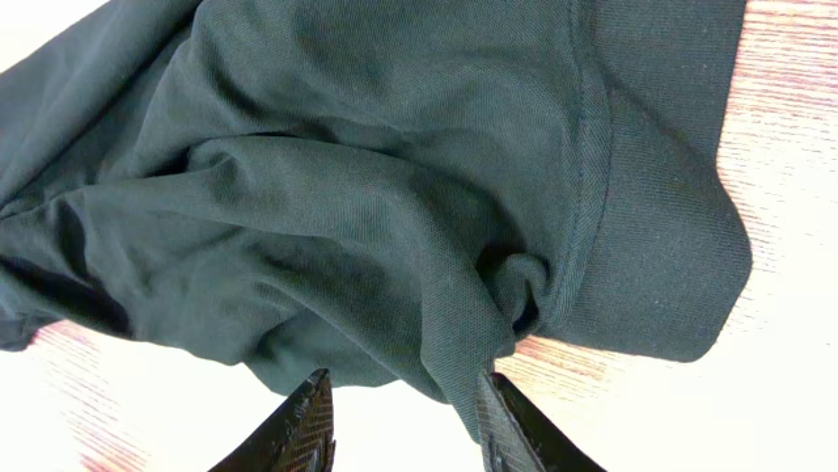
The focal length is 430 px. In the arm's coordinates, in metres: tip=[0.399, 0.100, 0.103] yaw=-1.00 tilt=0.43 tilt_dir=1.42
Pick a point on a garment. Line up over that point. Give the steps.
Garment: pixel (364, 188)
Where the gripper would land: (475, 301)
Gap right in the image ~ -0.058 m
Gap up in the image ~ 0.041 m
Image right, in the arm's axes = (cos(yaw), sin(yaw)) = (cos(-1.00), sin(-1.00)) = (0.540, -0.841)
Image up, in the arm's axes = (-sin(yaw), cos(yaw)) = (0.841, 0.540)
Move = gap right * image right + gap up * image up = -0.058 * (0.540, -0.841) + 0.041 * (0.841, 0.540) = (0.003, 0.071) m
Target = tip + move = (0.399, 0.100) + (0.003, 0.071) = (0.402, 0.171) m
Distance to move = sqrt(0.003**2 + 0.071**2) = 0.071 m
Lined up to begin with (within 0.02 m)? 0.071 >= 0.02, so no
